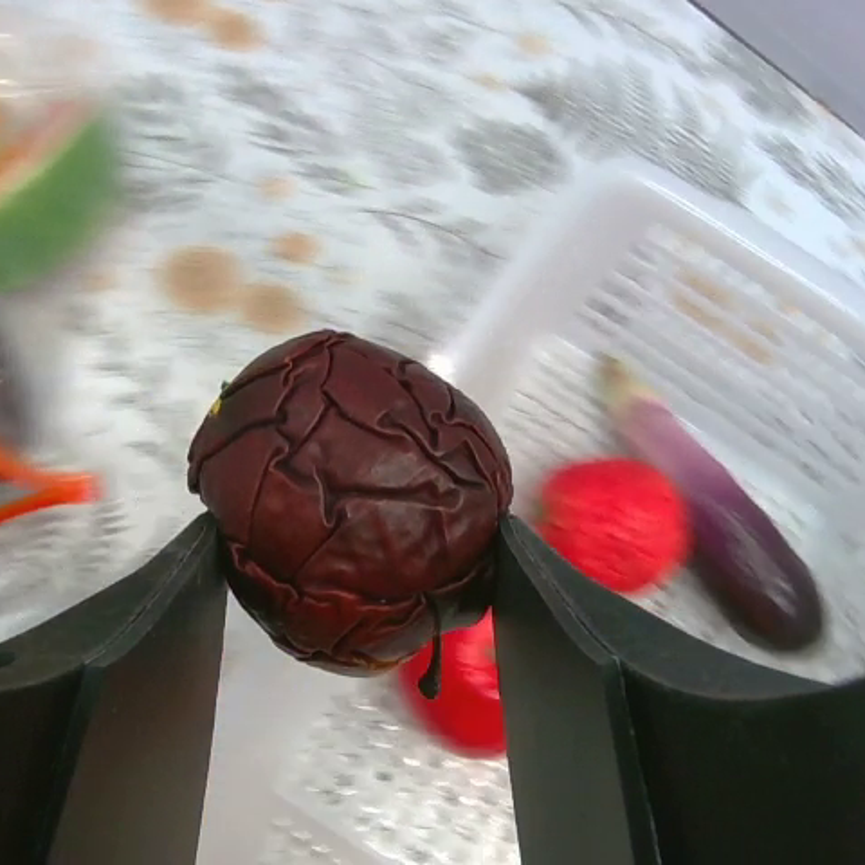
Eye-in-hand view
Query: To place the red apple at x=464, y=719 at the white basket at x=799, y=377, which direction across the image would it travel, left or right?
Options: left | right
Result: right
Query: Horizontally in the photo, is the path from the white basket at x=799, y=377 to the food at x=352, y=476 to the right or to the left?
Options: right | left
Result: left
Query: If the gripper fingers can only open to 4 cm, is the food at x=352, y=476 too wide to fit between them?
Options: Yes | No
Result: Yes
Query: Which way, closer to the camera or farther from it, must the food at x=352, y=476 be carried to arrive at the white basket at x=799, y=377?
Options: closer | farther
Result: farther
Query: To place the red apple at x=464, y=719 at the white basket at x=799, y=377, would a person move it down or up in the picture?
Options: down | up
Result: up
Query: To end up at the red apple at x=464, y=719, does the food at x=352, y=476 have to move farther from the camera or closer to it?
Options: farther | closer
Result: farther
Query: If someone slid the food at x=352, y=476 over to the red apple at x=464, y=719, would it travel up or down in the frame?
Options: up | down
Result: down
